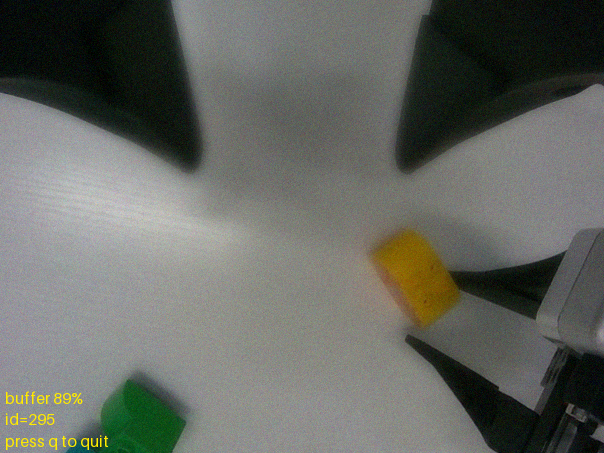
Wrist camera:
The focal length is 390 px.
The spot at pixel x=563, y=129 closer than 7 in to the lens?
No
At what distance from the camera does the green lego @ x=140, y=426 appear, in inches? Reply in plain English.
Looking through the camera, the green lego @ x=140, y=426 is about 8.8 in away.
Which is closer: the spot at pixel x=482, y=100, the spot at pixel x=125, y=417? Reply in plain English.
In the comparison between the spot at pixel x=482, y=100 and the spot at pixel x=125, y=417, the closer to the camera is the spot at pixel x=482, y=100.
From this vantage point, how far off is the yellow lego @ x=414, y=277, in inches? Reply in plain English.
The depth at the yellow lego @ x=414, y=277 is 9.8 in.
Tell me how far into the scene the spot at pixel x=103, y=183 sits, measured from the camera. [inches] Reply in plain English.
In this image, the depth of the spot at pixel x=103, y=183 is roughly 9.5 in.
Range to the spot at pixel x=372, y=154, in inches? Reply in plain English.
The range from the camera to the spot at pixel x=372, y=154 is 10.8 in.
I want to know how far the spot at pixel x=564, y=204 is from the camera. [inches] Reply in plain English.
The range from the camera to the spot at pixel x=564, y=204 is 12.1 in.
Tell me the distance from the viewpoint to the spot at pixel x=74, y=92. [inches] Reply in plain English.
The distance between the lens and the spot at pixel x=74, y=92 is 2.7 in.
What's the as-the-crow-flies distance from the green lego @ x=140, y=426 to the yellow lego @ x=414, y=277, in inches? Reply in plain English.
The direct distance between the green lego @ x=140, y=426 and the yellow lego @ x=414, y=277 works out to 7.4 in.
